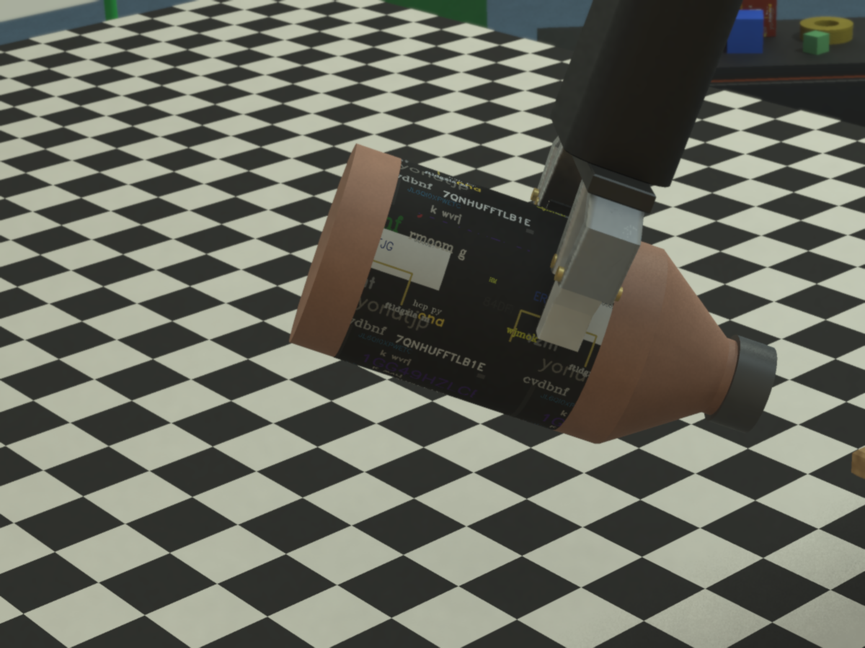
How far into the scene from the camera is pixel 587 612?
27.21 inches

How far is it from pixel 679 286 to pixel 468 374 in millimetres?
74

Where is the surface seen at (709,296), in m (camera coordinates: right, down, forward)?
(0.132, -0.013, 0.947)

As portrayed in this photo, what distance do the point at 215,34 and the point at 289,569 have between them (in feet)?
2.523

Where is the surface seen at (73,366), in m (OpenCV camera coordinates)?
(-0.163, 0.019, 0.900)

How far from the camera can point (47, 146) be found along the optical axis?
1200 millimetres

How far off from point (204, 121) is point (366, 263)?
0.645 meters

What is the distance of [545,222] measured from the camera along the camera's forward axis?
0.630 m

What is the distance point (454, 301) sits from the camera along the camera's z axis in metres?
0.613

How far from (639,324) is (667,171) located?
50 mm

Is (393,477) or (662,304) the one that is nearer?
(662,304)

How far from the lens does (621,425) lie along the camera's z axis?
63.3cm

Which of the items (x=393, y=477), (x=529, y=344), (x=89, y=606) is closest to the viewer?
(x=529, y=344)

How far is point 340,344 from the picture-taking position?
0.626 m

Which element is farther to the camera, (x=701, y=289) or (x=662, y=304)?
(x=701, y=289)

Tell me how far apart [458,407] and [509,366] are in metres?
0.226

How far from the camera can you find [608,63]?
0.593 m

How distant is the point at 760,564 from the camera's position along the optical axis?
71.6 centimetres

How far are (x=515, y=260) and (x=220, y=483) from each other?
22.1 cm

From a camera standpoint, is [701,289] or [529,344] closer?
[529,344]

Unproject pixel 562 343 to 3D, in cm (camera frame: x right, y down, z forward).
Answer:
(4.0, 0.6, 60.6)

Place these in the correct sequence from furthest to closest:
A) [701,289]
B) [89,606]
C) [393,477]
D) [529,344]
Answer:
[701,289], [393,477], [89,606], [529,344]

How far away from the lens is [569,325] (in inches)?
23.75
